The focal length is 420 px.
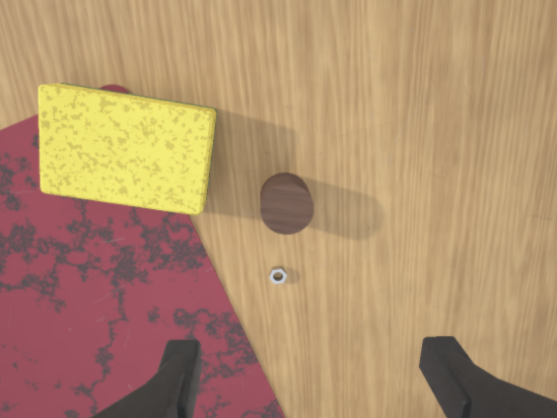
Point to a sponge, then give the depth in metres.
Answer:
(124, 148), 0.275 metres

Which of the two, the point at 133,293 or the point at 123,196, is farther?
the point at 133,293

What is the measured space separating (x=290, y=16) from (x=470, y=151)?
6.57 inches

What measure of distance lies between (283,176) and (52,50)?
0.600ft

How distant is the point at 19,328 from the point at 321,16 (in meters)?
0.35

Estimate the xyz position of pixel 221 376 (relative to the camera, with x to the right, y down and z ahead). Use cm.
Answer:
(-5.3, 15.4, 37.7)

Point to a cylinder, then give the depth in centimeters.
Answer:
(286, 203), 29.4 centimeters

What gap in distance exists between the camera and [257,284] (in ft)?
1.15

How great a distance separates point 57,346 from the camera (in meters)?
0.36

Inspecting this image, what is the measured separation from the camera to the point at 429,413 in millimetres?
404

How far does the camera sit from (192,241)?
13.08 inches

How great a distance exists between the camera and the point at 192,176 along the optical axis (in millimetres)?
283

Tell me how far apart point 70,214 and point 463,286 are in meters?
0.33

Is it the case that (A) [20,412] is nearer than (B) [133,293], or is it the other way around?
(B) [133,293]

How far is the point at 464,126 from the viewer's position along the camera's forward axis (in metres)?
0.31

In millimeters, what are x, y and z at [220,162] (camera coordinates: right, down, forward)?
(-44, -35, 314)

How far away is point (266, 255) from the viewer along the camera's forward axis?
34.2 centimetres

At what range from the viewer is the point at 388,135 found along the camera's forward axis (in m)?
0.31

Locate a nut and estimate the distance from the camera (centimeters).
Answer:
(280, 278), 34.5 centimeters

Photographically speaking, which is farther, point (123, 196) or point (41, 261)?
point (41, 261)
